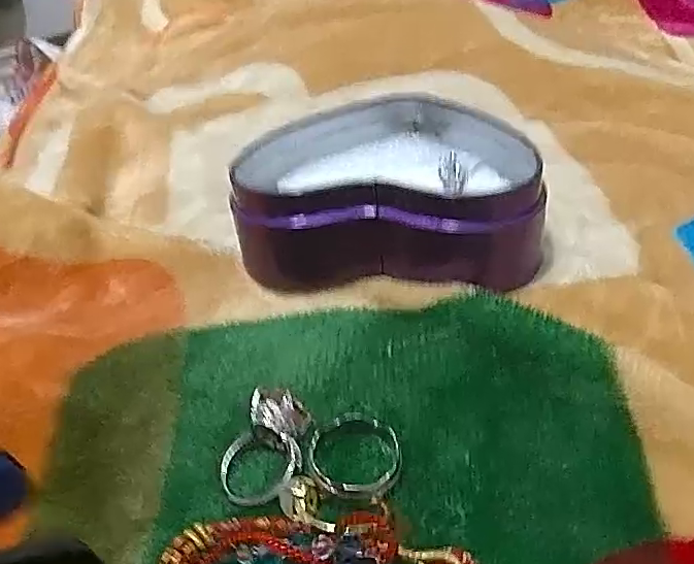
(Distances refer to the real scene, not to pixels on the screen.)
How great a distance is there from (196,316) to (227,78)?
0.617 feet

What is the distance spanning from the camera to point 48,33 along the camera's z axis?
161.8 cm

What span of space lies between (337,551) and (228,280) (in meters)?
0.112

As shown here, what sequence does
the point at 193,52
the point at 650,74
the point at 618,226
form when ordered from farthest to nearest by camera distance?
the point at 193,52
the point at 650,74
the point at 618,226

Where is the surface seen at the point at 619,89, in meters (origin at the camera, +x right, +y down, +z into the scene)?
(0.137, -0.104, 0.296)

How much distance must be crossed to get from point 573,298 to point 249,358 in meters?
0.097

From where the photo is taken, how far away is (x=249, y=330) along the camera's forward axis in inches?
7.54

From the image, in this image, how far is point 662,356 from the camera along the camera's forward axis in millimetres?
157

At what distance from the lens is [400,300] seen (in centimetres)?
18.9

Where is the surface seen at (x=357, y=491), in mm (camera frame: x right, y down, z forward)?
(2, 46, 136)

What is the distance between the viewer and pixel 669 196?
0.736 ft

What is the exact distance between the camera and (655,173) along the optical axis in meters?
0.236

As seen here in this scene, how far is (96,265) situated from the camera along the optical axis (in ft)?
0.724

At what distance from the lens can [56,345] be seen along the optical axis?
0.177m

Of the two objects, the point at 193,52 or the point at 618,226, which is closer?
the point at 618,226

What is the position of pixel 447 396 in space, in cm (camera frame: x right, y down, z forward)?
(2.5, 2.8, 15.6)

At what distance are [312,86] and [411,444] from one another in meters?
0.224

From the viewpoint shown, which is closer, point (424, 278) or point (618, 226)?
point (424, 278)

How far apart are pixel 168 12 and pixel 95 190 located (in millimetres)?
397

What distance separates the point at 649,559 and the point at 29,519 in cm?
14.3

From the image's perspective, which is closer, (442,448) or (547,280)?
(442,448)

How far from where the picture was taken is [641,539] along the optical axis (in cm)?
11.7

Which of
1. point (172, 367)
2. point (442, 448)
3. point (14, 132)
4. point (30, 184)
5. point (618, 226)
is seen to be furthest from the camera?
point (14, 132)
